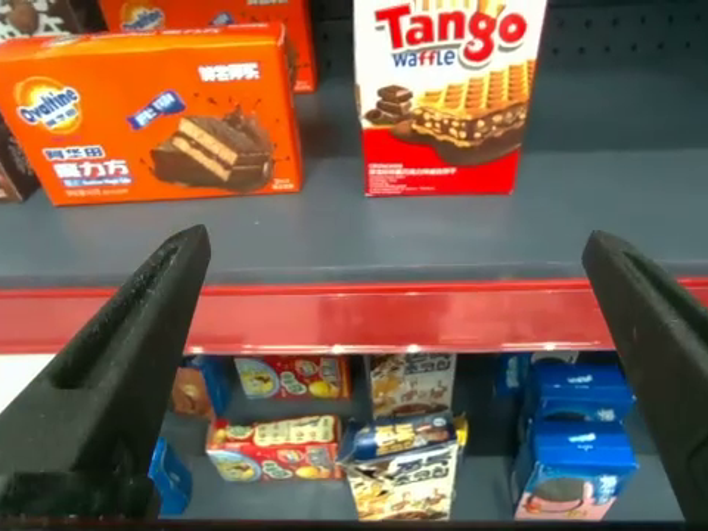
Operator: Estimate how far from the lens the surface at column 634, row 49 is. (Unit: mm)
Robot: 466
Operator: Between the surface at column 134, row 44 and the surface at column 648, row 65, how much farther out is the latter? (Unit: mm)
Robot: 197
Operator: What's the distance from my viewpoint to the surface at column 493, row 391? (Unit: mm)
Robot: 670
